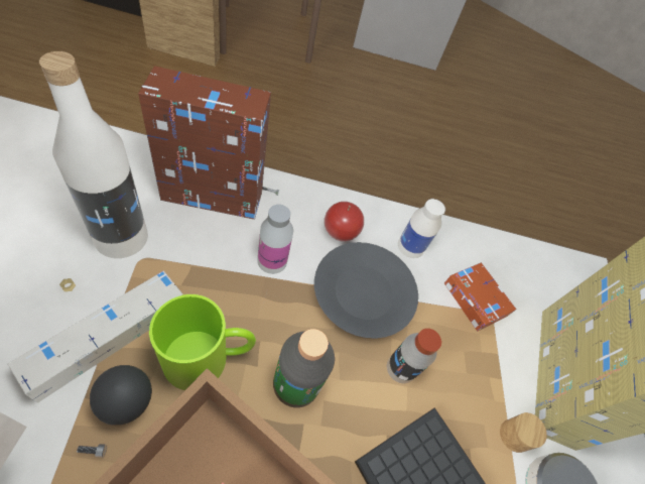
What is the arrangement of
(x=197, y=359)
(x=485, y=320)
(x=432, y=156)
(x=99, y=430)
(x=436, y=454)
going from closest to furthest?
(x=197, y=359) < (x=99, y=430) < (x=436, y=454) < (x=485, y=320) < (x=432, y=156)

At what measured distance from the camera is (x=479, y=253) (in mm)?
769

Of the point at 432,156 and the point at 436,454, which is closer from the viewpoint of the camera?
the point at 436,454

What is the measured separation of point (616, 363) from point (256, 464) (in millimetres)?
433

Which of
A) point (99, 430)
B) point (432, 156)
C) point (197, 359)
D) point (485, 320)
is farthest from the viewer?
point (432, 156)

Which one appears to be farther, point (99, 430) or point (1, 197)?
point (1, 197)

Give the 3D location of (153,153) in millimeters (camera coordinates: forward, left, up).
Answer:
(628, 240, 125)

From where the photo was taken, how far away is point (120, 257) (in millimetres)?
647

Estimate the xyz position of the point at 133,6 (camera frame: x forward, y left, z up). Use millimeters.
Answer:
(1956, 835, 1040)

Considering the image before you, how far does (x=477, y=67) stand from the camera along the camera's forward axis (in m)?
2.236

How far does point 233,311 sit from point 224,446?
17.8 centimetres

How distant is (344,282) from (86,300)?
0.366m

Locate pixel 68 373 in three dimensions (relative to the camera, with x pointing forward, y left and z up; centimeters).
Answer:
(52.8, 30.3, -15.7)

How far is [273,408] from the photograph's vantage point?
0.569 meters

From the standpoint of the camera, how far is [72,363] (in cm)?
52.0

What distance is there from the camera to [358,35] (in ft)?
6.851

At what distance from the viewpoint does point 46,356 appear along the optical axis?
520 mm

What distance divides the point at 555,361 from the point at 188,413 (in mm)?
500

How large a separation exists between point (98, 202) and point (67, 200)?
0.193 metres

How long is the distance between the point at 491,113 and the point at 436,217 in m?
1.608

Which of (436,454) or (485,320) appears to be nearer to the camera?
(436,454)

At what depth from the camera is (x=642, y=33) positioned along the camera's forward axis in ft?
7.358

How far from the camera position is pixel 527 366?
665mm
